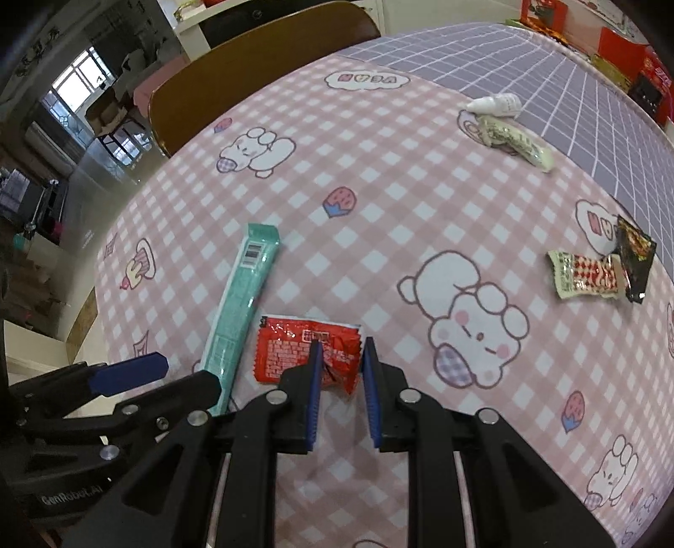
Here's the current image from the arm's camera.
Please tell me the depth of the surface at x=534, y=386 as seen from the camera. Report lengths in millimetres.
roughly 110 millimetres
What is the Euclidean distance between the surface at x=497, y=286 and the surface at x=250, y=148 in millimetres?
roughly 234 millimetres
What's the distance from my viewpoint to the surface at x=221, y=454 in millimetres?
roughly 63 millimetres
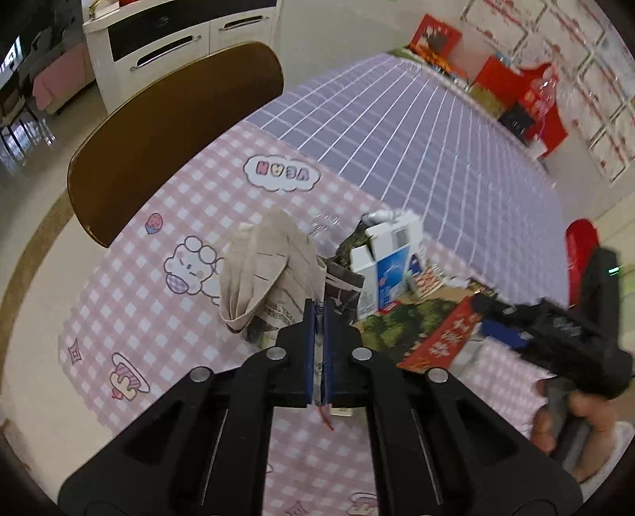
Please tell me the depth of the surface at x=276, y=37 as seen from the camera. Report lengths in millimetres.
roughly 1003 millimetres
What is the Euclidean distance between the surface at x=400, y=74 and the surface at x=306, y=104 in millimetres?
roughly 384 millimetres
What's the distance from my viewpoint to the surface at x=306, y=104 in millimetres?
roughly 379 millimetres
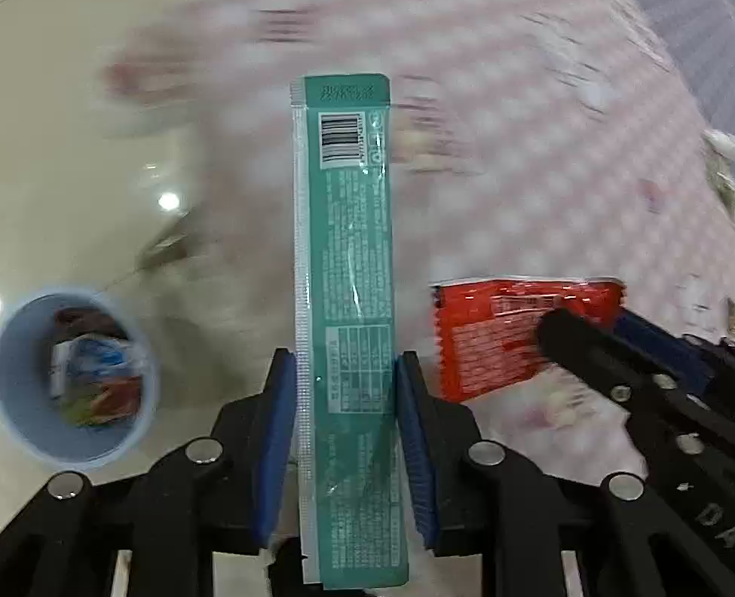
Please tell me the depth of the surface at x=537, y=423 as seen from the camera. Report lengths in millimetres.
roughly 212 millimetres
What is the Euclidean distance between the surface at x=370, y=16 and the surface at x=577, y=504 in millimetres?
roughly 219 millimetres
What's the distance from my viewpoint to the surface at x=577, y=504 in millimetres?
roughly 70 millimetres
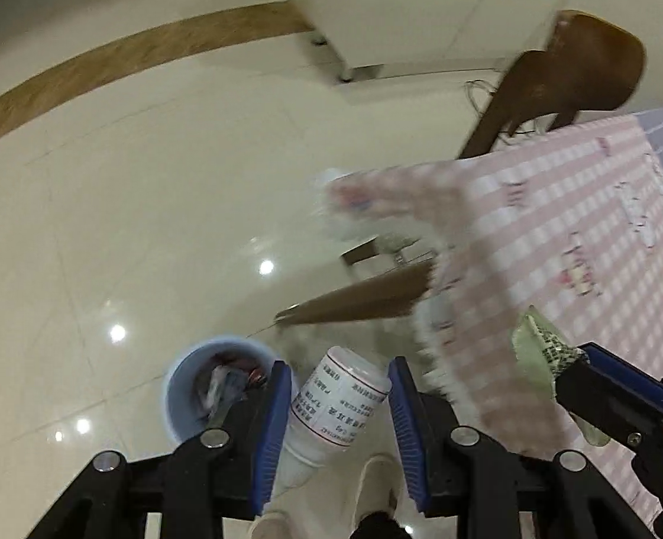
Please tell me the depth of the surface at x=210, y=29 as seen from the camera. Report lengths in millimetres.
roughly 1142 millimetres
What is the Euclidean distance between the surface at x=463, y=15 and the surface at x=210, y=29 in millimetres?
roughly 951 millimetres
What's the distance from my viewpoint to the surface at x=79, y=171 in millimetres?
roughly 862 millimetres
